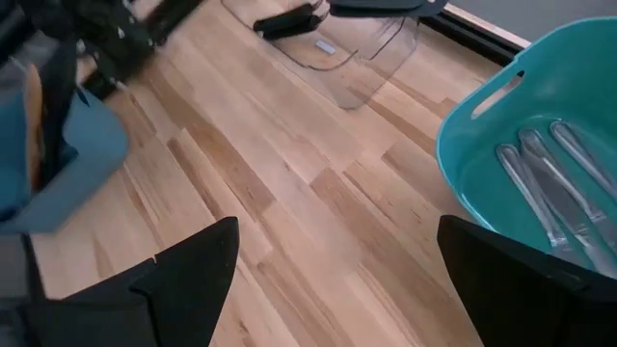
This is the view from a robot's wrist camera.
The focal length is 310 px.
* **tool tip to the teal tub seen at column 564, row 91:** 13.0 inches.
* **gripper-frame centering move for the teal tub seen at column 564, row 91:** Right by 9.5 inches, then up by 0.9 inches.
